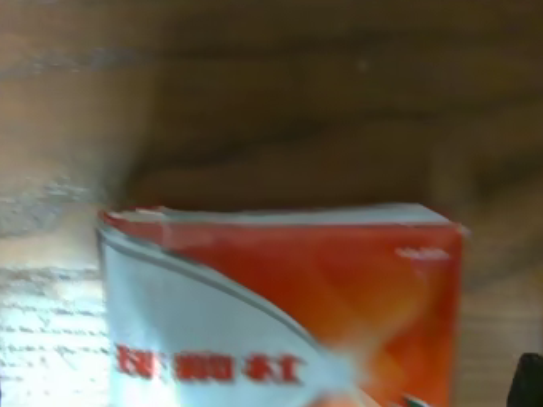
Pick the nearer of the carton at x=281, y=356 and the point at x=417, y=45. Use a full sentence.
Of the carton at x=281, y=356 and the point at x=417, y=45, the one in front from the camera's view is the carton at x=281, y=356.
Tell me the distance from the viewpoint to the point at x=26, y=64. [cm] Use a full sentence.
The point at x=26, y=64 lies at roughly 12.2 centimeters from the camera.
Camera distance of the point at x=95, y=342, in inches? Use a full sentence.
The point at x=95, y=342 lies at roughly 5.3 inches from the camera.
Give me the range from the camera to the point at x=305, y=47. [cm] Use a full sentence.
From where the picture was taken, the point at x=305, y=47 is about 12.4 centimeters away.
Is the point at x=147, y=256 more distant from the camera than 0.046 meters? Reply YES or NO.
YES
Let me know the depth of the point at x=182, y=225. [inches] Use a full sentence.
The point at x=182, y=225 appears at a camera distance of 4.1 inches.
